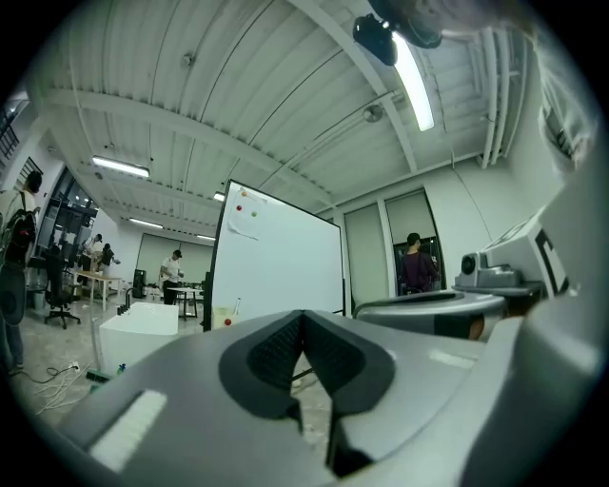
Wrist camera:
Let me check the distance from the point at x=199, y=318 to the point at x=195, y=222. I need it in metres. 2.591 metres
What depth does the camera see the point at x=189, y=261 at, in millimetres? 3299 millimetres
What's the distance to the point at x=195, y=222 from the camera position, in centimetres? 352.4 centimetres
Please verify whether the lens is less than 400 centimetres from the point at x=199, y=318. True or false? True
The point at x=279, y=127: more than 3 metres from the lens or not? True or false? False
